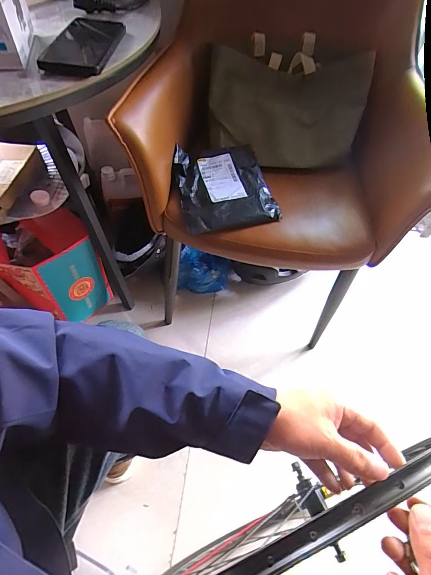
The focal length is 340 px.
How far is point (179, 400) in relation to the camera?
0.312 m

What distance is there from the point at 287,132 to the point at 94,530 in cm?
95.8

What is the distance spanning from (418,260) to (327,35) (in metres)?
0.657

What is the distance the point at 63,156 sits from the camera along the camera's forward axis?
0.678m

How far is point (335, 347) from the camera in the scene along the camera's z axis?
99.1cm

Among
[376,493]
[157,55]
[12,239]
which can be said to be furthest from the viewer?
[12,239]

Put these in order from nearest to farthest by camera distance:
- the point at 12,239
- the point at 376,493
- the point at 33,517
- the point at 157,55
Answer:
the point at 376,493 → the point at 33,517 → the point at 157,55 → the point at 12,239

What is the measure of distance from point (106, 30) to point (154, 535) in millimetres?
954

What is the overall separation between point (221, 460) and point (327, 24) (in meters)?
0.981

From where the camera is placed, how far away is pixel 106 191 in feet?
3.586

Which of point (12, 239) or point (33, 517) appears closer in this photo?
point (33, 517)

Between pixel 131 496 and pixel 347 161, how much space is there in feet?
2.939

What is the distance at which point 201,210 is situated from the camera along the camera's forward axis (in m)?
0.653

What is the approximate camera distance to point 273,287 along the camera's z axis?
108.3 cm

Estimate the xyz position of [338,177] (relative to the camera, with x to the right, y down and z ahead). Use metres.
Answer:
(0.274, -0.246, 0.750)

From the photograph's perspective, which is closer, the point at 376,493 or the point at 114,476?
the point at 376,493

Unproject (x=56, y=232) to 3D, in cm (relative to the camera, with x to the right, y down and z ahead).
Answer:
(-40.0, -13.9, 84.4)

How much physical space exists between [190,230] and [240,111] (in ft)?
0.974

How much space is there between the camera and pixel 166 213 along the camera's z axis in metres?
0.660

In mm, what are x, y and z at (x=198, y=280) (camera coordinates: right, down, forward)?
(-53, -23, 1035)

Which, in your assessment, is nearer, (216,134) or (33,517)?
(33,517)

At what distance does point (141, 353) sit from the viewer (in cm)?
32.2

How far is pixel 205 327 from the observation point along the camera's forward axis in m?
1.024
